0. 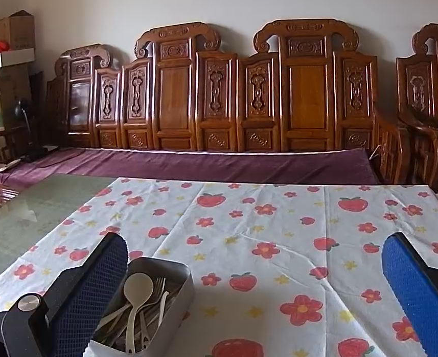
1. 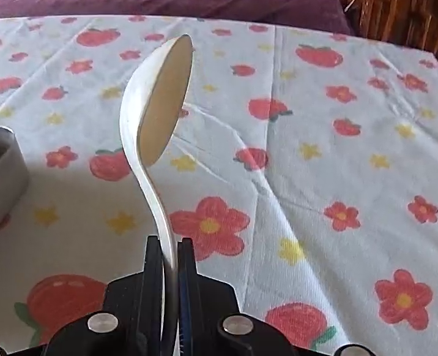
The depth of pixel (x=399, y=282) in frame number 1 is 29 centimeters.
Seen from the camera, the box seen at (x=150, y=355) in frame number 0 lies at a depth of 38 centimeters.
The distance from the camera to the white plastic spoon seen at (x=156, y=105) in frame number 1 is 13 centimeters.
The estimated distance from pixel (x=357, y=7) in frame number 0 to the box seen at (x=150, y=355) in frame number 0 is 160 centimeters.
